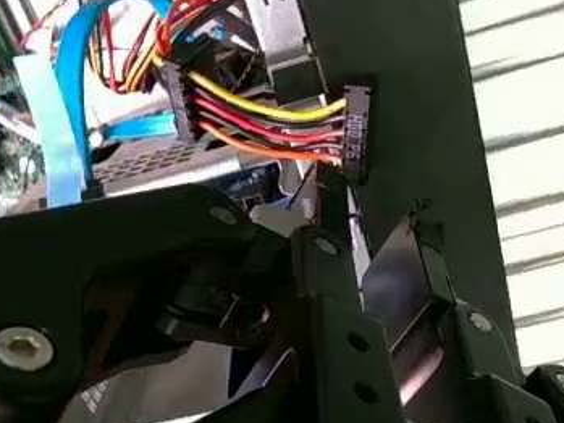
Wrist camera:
(1) the depth at pixel (x=488, y=28) in mm? Format: JSON
Solution: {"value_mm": 321}
(2) the depth at pixel (x=485, y=410) in mm? Format: JSON
Solution: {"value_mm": 92}
(3) the depth at the striped power plug at pixel (x=356, y=133) in mm? Format: JSON
Solution: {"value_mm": 152}
(4) the depth at pixel (x=285, y=378) in mm? Format: JSON
Solution: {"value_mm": 90}
(5) the depth at pixel (x=159, y=162) in mm? Format: JSON
Solution: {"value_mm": 232}
(6) the depth at pixel (x=542, y=100) in mm? Format: JSON
Solution: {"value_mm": 334}
(7) Depth to pixel (x=509, y=397), please. Give it in mm. Format: JSON
Solution: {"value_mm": 92}
(8) Work out how far pixel (x=474, y=113) is from the camera's viewpoint. Give it in mm. Format: JSON
Solution: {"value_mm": 163}
